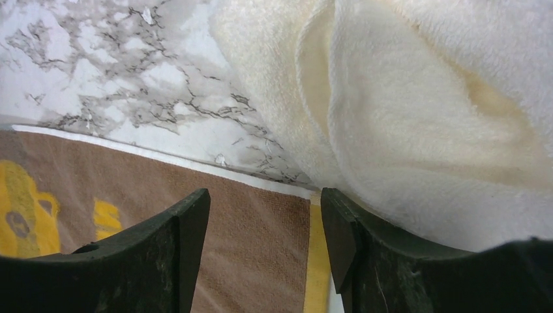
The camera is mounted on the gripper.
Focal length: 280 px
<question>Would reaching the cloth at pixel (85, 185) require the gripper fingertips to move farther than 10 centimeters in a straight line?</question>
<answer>Yes.</answer>
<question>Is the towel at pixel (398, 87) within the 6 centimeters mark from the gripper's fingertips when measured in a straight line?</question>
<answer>No.</answer>
